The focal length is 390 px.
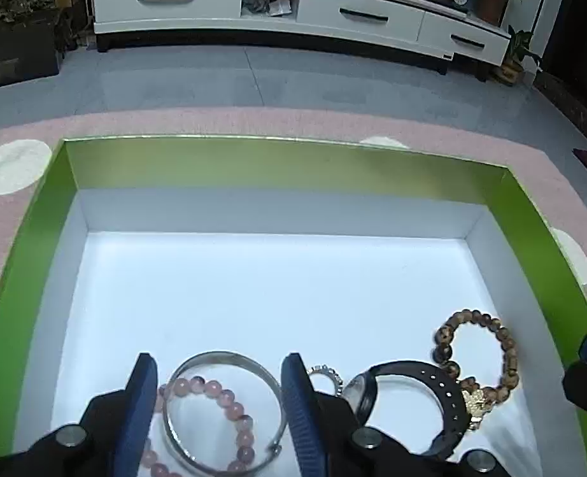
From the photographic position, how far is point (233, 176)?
0.688ft

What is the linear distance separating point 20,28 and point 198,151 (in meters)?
1.49

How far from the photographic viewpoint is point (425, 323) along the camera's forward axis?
22.9 centimetres

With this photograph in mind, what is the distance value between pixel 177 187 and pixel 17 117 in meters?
1.24

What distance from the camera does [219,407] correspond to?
17.0cm

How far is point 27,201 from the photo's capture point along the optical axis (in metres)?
0.23

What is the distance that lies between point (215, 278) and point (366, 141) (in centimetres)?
20.7

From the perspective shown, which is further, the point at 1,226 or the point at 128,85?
the point at 128,85

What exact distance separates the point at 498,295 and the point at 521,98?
7.850ft

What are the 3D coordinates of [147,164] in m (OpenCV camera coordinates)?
(-0.076, -0.040, 0.194)

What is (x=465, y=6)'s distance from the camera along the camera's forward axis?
167.9 centimetres

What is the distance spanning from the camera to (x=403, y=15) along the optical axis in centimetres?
154.7

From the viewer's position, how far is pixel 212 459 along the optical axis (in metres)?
0.15

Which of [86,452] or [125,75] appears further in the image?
[125,75]

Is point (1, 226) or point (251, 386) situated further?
point (1, 226)

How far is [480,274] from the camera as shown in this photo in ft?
0.87

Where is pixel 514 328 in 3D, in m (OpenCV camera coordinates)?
(0.149, 0.055, 0.224)

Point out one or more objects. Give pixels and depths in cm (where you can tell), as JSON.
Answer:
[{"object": "green box", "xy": [26, 267], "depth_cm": 13.3}, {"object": "pink bead bracelet", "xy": [211, 432]}, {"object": "black watch", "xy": [408, 400], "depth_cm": 19.2}, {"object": "small ring", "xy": [324, 372]}, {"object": "brown bead bracelet", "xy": [475, 349]}]
